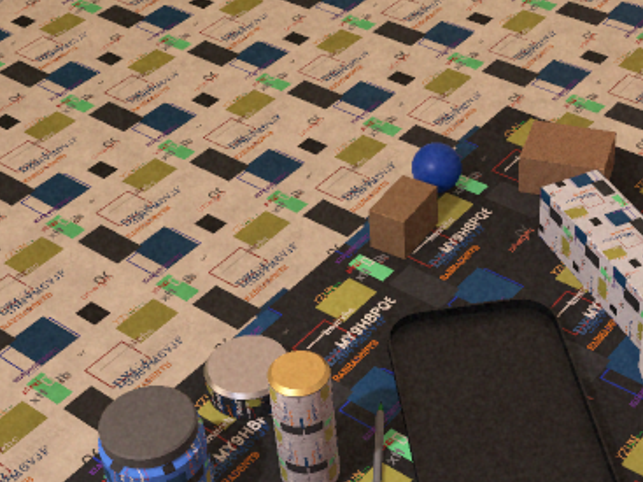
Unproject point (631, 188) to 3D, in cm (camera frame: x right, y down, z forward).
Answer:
(35.0, -5.9, 145.4)

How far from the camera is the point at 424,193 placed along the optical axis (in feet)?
4.56

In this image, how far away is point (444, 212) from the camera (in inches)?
56.90

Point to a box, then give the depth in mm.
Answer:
(563, 155), 1429 mm

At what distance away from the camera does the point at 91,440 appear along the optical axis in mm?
2232

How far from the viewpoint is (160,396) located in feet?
3.61

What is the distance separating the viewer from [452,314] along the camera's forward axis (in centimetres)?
131.2

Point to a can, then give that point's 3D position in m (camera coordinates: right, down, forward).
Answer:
(303, 421), at (-0.015, 0.151, 1.091)

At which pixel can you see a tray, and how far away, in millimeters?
(500, 426), 1196 millimeters

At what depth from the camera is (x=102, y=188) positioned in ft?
9.12

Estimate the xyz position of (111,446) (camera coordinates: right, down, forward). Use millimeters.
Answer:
(-171, 166, 1063)

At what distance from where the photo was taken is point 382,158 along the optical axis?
278.8cm

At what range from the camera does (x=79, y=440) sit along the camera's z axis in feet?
7.33
